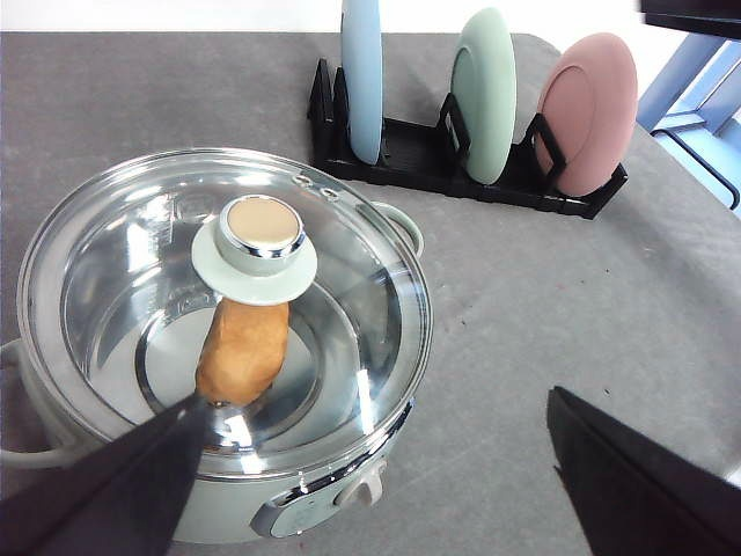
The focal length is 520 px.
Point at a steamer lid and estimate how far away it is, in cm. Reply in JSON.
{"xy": [129, 266], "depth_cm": 37.3}
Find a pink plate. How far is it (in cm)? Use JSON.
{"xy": [587, 109], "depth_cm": 63.4}
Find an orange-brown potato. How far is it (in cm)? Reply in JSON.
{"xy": [244, 346], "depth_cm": 34.1}
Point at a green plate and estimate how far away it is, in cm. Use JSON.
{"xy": [483, 93], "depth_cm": 58.5}
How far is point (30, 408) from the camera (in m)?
0.38
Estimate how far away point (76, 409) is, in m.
0.26
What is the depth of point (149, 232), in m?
0.38
